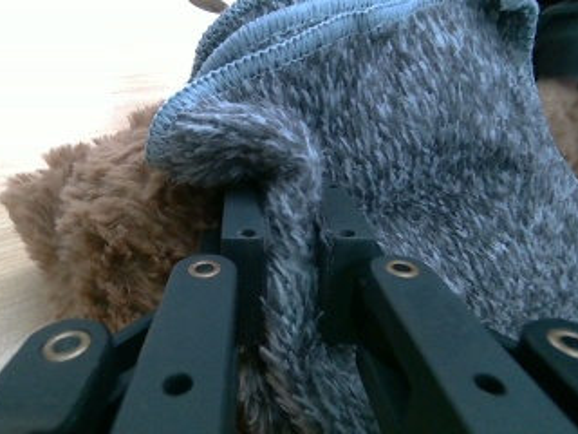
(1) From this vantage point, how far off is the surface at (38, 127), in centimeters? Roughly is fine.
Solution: Around 22 cm.
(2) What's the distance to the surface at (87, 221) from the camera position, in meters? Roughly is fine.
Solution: 0.11 m.
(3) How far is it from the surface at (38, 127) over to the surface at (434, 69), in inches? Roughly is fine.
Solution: My estimate is 8 in.
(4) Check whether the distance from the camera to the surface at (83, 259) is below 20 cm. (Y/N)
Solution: Y.
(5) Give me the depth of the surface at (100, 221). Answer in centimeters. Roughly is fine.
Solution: Depth: 10 cm.
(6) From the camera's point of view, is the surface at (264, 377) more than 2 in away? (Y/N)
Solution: Y.
